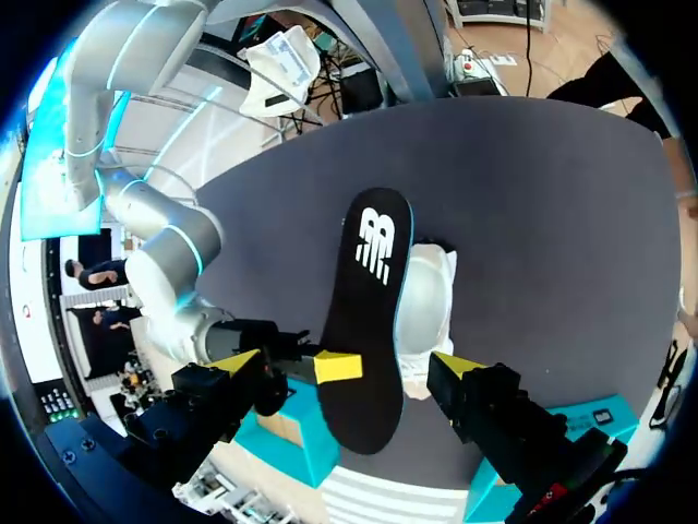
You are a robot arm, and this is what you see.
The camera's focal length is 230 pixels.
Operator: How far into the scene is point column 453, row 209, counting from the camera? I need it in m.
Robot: About 0.371 meters
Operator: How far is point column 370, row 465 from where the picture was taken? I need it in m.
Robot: About 0.487 meters
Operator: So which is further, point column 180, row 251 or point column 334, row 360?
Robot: Point column 180, row 251
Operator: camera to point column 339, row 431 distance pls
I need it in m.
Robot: About 0.201 meters
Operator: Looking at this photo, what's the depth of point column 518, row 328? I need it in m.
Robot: About 0.323 meters
